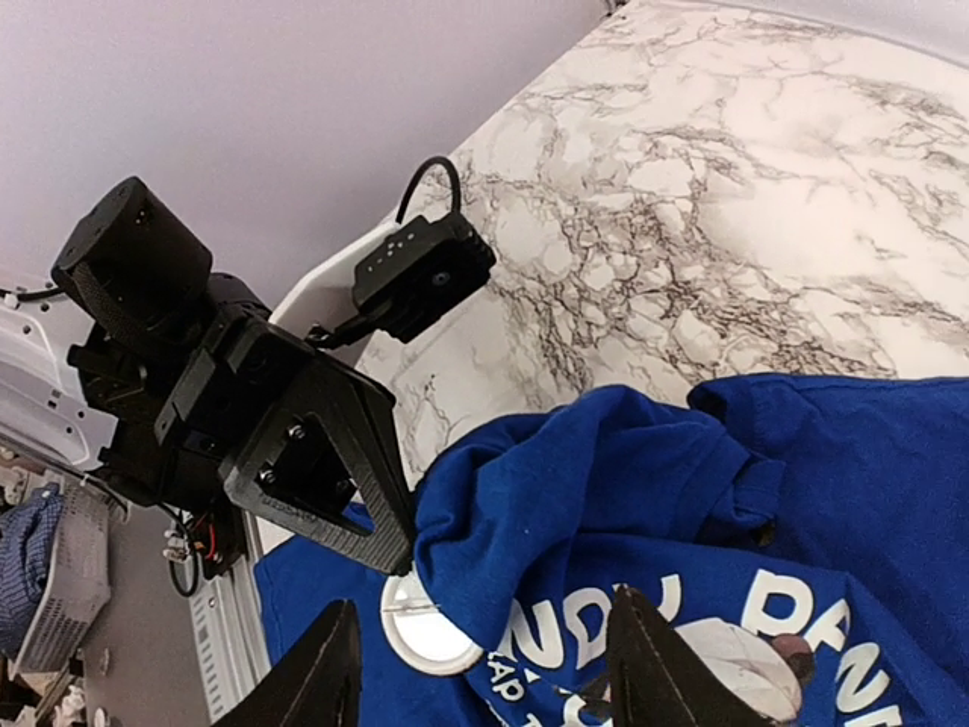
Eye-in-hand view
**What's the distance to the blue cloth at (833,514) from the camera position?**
around 196 mm

